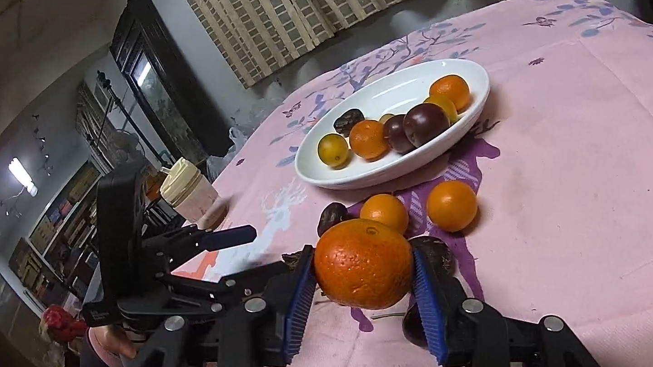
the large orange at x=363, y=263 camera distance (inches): 4.0
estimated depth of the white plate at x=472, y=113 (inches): 8.8
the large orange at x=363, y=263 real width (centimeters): 4.0
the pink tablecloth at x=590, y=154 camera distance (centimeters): 15.9
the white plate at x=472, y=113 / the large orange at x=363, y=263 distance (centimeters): 17.5
